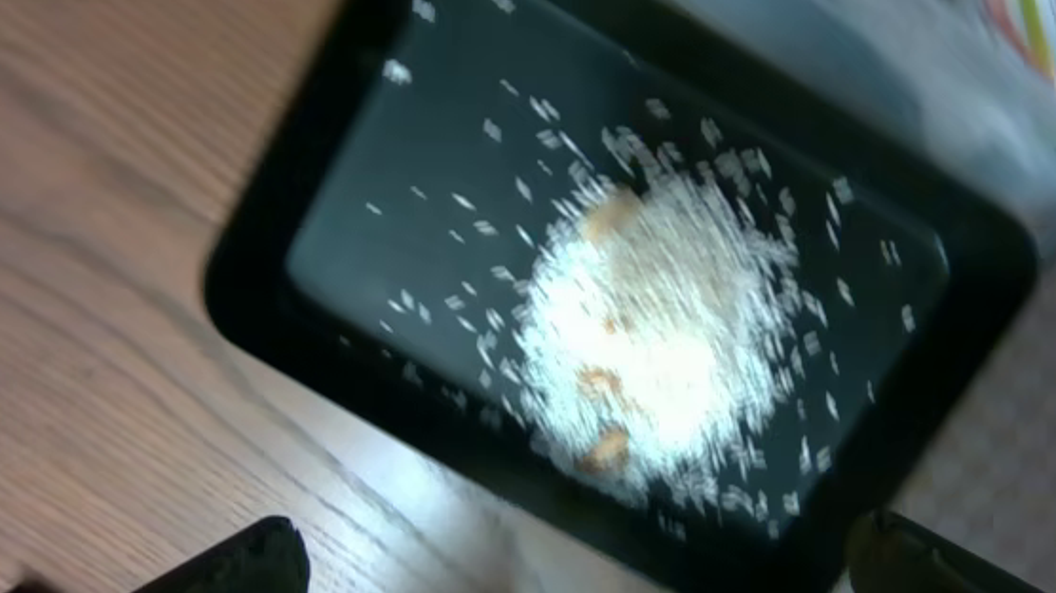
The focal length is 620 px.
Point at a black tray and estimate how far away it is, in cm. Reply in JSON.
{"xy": [321, 253], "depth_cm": 26.5}
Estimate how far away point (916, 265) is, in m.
0.260
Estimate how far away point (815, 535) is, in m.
0.262
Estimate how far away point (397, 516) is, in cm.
28.3
